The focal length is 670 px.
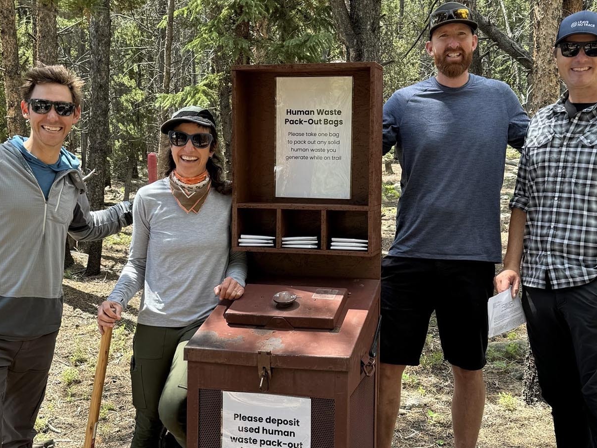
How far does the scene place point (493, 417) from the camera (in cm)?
463

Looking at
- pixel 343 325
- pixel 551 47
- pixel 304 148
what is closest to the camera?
pixel 343 325

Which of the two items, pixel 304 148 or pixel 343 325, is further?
pixel 304 148

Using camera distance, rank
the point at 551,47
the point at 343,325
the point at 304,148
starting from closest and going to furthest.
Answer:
the point at 343,325, the point at 304,148, the point at 551,47

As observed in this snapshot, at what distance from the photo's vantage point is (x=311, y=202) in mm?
3086

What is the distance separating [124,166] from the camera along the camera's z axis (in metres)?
22.8

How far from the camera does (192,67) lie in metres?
24.3

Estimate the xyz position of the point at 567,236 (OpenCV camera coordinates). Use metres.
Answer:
(1.13, 0.05, 2.78)

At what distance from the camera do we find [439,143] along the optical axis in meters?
3.20

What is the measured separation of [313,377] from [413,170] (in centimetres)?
128

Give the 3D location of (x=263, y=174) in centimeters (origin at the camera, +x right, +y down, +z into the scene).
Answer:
(-17, -24, 321)

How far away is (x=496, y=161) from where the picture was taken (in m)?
3.21

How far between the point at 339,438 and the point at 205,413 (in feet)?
1.73

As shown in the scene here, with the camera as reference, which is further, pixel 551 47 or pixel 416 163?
pixel 551 47

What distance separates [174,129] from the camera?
10.1 ft

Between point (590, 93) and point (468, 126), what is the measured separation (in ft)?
1.86

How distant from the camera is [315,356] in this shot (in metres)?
2.37

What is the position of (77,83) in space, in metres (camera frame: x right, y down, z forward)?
(-1.06, -0.67, 3.19)

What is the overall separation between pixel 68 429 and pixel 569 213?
364 cm

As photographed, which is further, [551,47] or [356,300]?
[551,47]

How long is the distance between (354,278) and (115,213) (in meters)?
1.29

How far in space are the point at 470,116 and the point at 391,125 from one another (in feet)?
1.26

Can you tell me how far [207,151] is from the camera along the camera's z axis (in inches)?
121
